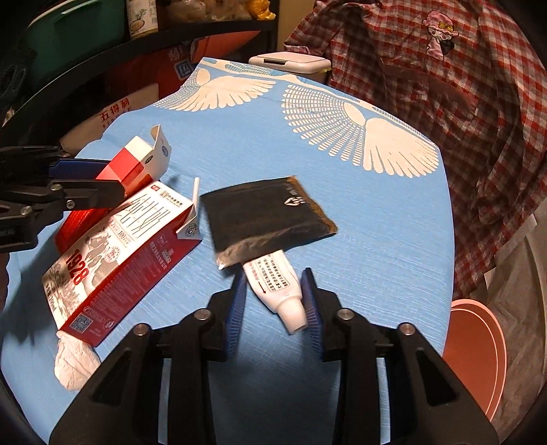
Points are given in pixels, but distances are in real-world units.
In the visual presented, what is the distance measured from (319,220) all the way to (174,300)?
0.114 meters

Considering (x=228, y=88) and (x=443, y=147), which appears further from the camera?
(x=443, y=147)

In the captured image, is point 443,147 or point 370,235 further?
point 443,147

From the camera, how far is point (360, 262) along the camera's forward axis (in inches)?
5.37

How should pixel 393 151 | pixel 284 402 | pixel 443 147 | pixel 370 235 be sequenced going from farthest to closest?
pixel 443 147 → pixel 393 151 → pixel 370 235 → pixel 284 402

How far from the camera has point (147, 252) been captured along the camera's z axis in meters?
0.105

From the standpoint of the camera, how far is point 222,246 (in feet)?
0.441

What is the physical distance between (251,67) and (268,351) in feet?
1.469

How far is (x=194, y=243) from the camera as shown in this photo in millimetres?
141

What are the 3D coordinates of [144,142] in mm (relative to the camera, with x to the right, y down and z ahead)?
(-92, -59, 121)

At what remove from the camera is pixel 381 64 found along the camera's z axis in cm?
41.6

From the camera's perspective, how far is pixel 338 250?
0.142 metres

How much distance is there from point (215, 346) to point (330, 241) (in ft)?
0.352

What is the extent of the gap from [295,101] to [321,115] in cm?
5.1

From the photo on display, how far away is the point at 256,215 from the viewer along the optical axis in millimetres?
151

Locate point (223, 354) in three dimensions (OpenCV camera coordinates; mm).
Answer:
(-19, 48, 66)

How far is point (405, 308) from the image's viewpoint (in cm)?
11.4

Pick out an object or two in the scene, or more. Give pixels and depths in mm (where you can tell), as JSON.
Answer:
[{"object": "black pouch", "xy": [267, 216], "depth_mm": 150}, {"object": "crumpled white tissue", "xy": [74, 359]}, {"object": "orange bin", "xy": [475, 356]}, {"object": "white tube", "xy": [277, 284], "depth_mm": 117}]
